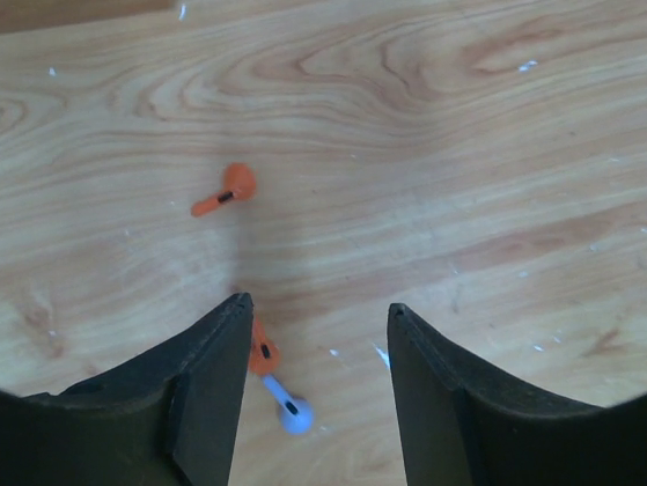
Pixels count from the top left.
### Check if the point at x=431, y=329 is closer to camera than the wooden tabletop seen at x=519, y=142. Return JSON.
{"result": true}

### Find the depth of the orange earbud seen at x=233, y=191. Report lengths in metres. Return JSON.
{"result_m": 0.213}

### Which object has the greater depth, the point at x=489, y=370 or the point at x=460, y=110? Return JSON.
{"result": "point at x=460, y=110"}

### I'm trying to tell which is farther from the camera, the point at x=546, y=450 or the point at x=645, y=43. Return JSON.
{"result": "point at x=645, y=43"}

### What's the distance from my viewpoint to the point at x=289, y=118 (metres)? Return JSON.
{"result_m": 0.213}

